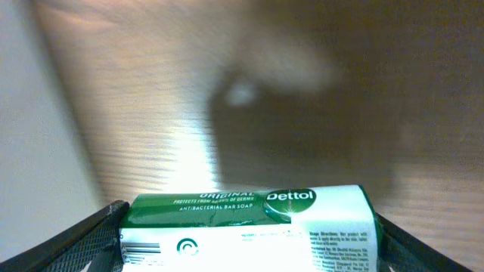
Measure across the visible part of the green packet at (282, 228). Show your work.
Physical size ≈ 7.9 cm
Edge pixels: (119, 232), (379, 227)
Size in pixels = √((379 − 119)² + (232 − 227)²) = 260 px
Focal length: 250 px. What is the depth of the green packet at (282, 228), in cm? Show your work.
Depth = focal length × physical size / size in pixels = 250 × 7.9 / 260 = 7.6 cm
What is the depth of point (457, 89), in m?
0.094
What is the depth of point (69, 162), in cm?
16.8
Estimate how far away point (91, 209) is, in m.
0.183
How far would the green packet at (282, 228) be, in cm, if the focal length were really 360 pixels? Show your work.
Depth = focal length × physical size / size in pixels = 360 × 7.9 / 260 = 10.9 cm
